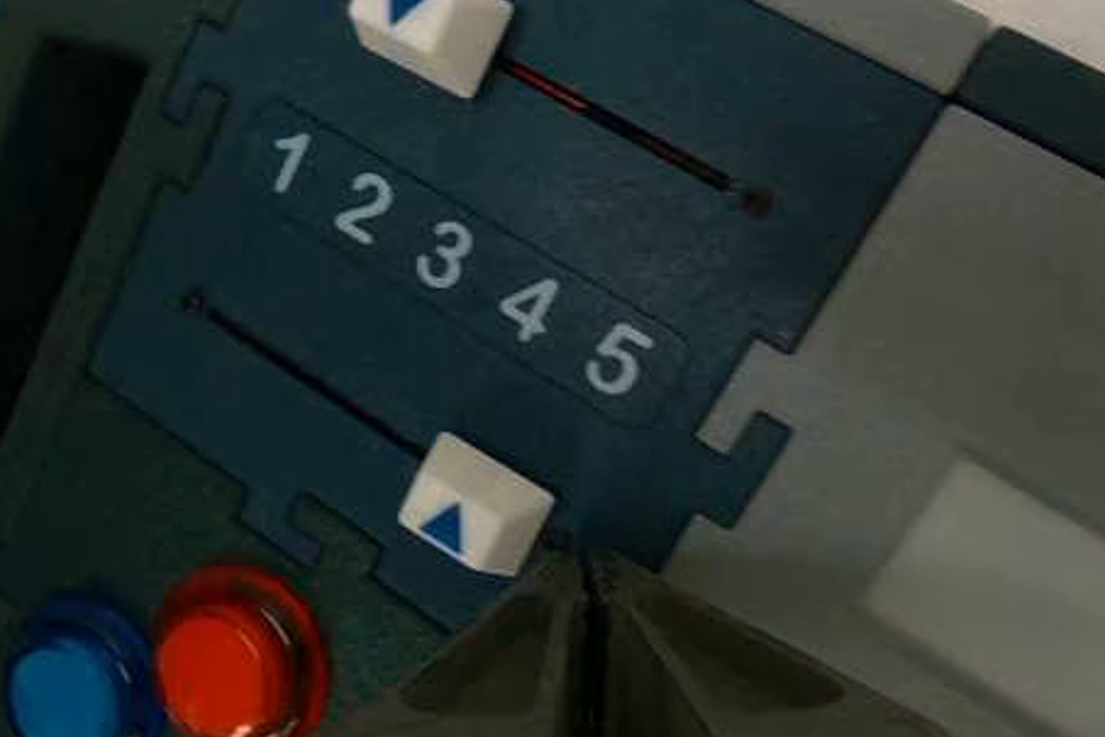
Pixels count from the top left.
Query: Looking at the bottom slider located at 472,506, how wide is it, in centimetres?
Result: 1.9
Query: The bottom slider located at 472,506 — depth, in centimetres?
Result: 13.9
